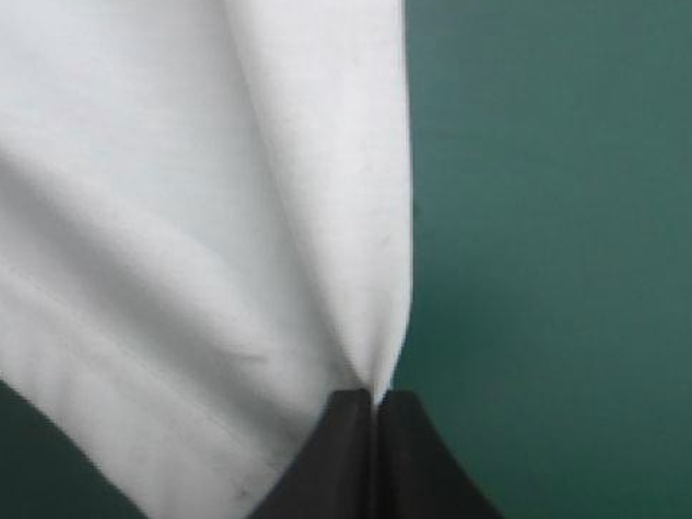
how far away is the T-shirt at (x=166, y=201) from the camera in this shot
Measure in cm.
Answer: 16.7
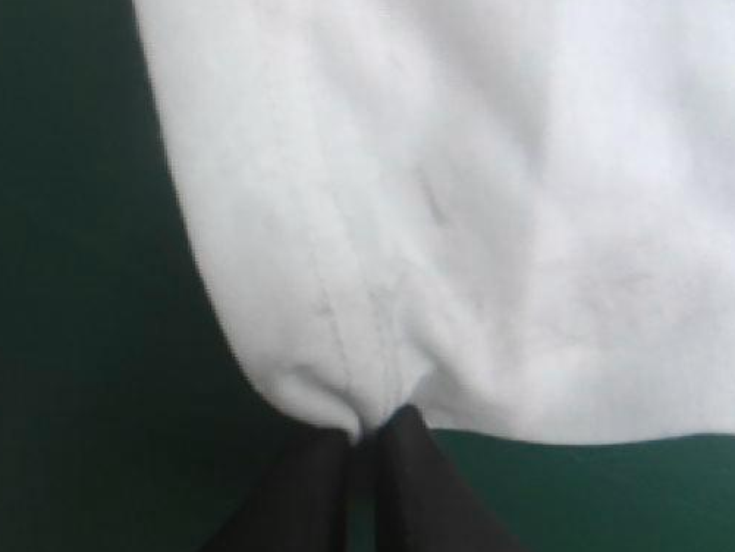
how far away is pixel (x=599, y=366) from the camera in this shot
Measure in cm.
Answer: 10.9
